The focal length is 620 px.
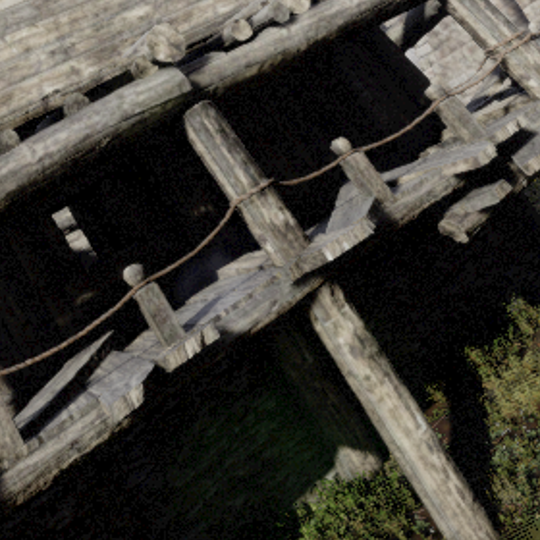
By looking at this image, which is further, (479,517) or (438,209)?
(438,209)

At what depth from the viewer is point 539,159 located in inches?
263

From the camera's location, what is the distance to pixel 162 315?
5.36 meters

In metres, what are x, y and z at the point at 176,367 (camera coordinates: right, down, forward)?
(-0.80, 0.78, 5.22)

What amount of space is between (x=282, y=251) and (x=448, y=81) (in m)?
19.8

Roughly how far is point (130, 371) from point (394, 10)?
5.24 m

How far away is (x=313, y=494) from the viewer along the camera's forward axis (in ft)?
26.1

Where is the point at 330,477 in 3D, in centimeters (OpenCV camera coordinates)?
(65, 241, 805)

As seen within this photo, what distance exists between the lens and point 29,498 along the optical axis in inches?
184

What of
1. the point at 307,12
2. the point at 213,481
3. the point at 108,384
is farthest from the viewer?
the point at 213,481

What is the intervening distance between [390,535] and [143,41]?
5494 mm

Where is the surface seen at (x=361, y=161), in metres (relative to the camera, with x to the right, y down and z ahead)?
(0.93, -1.18, 6.62)

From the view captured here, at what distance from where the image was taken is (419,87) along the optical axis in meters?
9.79

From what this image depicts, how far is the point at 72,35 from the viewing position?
8.10m

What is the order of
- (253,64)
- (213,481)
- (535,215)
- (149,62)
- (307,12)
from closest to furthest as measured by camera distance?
(149,62), (253,64), (307,12), (213,481), (535,215)

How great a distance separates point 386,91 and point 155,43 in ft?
16.2

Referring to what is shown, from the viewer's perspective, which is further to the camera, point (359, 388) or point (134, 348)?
point (134, 348)

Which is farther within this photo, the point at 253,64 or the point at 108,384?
the point at 253,64

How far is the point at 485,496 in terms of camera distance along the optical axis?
6.64 meters

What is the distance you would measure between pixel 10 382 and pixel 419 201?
489 centimetres

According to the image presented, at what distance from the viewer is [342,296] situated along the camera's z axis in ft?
19.7

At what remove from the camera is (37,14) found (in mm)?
7941

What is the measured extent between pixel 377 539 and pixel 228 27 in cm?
545
